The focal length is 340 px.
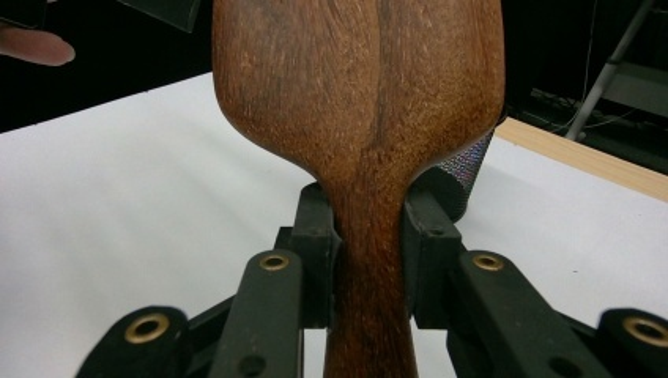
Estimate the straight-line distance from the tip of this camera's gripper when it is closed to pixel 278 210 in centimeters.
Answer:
19.1

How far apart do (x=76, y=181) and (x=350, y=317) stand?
0.342 metres

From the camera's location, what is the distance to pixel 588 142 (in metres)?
1.577

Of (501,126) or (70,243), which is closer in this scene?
(70,243)

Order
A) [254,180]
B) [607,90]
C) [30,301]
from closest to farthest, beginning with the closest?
[30,301] < [254,180] < [607,90]

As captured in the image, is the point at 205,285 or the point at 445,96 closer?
the point at 445,96

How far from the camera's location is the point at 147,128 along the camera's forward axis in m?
0.385

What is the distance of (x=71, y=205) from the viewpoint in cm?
29.0

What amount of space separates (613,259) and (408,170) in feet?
0.933

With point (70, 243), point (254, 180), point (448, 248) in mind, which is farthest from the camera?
point (254, 180)

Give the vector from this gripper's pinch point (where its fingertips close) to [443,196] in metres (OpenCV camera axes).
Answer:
(0.076, -0.001, 0.152)

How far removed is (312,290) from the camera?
0.222 feet

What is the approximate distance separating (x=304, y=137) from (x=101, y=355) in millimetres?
49

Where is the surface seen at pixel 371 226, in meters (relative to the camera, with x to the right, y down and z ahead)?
(0.008, 0.008, 0.071)

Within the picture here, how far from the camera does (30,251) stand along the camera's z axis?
9.99 inches

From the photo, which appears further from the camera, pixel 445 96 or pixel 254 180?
pixel 254 180

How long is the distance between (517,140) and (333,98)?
1.391 ft

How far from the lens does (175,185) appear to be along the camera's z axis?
31.5 centimetres

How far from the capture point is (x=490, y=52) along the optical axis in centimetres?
7.0

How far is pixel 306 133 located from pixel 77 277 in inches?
9.92

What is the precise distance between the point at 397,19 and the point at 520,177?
1.047 feet

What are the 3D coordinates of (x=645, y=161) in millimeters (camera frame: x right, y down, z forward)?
(1353, -117, 1476)

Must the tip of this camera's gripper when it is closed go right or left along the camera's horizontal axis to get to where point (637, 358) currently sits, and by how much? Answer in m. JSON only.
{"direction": "right", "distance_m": 0.035}

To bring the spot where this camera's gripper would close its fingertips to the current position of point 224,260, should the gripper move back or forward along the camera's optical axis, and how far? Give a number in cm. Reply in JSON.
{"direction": "forward", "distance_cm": 14.1}

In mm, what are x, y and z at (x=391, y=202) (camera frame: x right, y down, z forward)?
(12, 3, 71)

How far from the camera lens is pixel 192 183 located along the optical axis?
31.8 cm

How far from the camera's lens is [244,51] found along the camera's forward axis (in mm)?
71
